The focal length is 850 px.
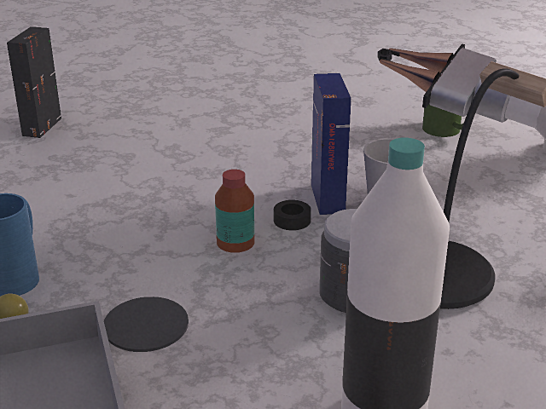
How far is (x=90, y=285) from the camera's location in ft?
3.53

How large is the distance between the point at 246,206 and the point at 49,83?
53.7 centimetres

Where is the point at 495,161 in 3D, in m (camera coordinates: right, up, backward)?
(0.361, 0.070, -1.375)

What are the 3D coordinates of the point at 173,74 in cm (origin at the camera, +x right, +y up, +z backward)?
(-20.0, 26.2, -170.7)

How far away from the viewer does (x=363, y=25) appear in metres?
1.97

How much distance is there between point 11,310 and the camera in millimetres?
976

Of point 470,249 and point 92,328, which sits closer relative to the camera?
point 92,328

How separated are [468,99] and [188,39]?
2.876 feet

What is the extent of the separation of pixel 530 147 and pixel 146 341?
0.77 meters

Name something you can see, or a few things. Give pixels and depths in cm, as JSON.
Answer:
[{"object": "bottle", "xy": [394, 287], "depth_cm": 74.4}, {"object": "box", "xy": [34, 81], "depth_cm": 140.8}]

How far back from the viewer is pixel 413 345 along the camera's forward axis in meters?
0.78

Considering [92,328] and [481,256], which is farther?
[481,256]

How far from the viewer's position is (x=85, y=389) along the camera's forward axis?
907 mm

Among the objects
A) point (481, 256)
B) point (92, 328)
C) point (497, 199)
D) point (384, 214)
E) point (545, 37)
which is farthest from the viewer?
point (545, 37)

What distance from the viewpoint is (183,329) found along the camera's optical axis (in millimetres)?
994

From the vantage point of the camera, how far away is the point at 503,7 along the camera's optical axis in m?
2.10

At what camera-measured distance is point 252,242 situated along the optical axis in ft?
3.77

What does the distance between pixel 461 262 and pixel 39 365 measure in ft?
1.75
